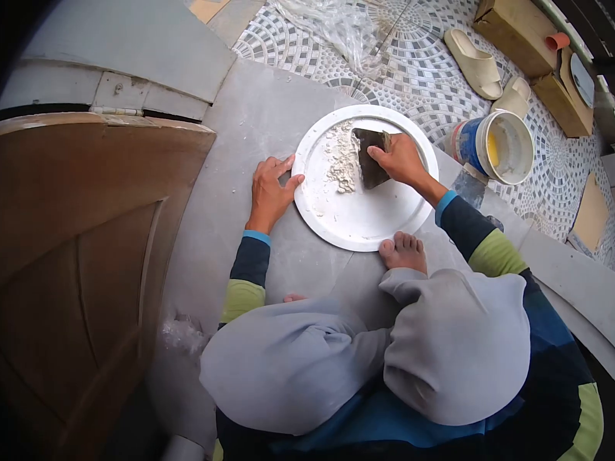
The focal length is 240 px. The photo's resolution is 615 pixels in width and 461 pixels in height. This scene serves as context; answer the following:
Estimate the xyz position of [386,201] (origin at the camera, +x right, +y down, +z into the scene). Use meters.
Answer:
(0.160, -0.061, 0.462)

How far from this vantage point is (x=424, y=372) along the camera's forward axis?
0.409 feet

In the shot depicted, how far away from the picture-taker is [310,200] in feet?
1.547

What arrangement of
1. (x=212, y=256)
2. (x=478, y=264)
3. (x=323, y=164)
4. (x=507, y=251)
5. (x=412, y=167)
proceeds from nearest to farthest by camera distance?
1. (x=507, y=251)
2. (x=478, y=264)
3. (x=412, y=167)
4. (x=323, y=164)
5. (x=212, y=256)

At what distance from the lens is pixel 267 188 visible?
15.50 inches

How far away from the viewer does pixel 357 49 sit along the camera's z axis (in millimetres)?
472

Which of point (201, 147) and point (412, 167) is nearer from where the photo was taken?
point (412, 167)

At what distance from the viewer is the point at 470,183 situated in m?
0.437

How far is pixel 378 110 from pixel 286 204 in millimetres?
251

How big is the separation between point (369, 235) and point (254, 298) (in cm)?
27.0

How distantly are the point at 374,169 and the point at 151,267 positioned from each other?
532 mm

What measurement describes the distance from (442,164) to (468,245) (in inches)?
8.77

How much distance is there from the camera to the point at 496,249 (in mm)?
252

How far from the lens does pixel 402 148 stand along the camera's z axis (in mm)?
347

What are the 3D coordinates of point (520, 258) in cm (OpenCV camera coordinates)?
(30.0, 3.7, 23.1)

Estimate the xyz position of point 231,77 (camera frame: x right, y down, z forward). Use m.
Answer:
(-0.167, -0.318, 0.400)

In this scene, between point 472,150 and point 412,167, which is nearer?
point 412,167

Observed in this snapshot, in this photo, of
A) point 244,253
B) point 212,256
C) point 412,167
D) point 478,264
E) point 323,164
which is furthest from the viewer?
point 212,256

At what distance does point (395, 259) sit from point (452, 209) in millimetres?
197

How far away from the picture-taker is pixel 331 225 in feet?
1.601

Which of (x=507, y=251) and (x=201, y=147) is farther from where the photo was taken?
(x=201, y=147)

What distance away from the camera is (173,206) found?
439 mm

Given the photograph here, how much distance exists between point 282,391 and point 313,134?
16.08 inches
